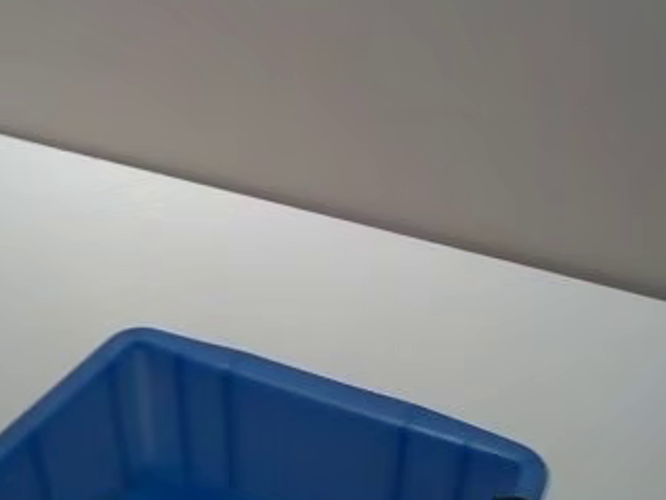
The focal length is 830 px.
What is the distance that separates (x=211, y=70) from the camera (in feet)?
1.916

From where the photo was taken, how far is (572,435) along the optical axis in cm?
40.3

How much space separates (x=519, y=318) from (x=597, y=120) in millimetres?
122

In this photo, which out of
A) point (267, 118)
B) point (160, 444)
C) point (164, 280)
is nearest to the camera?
point (160, 444)

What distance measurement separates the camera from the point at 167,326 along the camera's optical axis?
0.465 m

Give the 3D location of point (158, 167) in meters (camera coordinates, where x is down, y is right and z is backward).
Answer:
(-0.063, -0.134, -0.638)

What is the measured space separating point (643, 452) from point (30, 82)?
52.2 cm

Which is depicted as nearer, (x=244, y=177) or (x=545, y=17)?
(x=545, y=17)

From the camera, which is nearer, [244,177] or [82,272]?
[82,272]

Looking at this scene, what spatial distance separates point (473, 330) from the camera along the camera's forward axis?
1.553ft

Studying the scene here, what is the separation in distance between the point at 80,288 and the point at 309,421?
232 millimetres

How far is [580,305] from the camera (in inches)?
19.69

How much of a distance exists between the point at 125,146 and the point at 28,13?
0.120m

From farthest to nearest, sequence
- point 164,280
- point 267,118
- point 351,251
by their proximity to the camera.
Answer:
point 267,118, point 351,251, point 164,280

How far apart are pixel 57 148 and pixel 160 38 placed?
14.3 cm

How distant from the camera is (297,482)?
331mm

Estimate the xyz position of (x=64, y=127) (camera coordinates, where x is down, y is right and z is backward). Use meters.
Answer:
(-0.098, -0.215, -0.662)

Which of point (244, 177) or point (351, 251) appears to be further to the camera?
point (244, 177)

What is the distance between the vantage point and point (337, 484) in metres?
0.323

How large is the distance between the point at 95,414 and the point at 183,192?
0.998 feet

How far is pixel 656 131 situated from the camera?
480 mm

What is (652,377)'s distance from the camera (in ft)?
1.458

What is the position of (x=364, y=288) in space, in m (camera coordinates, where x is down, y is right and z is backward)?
(0.024, 0.019, -0.505)
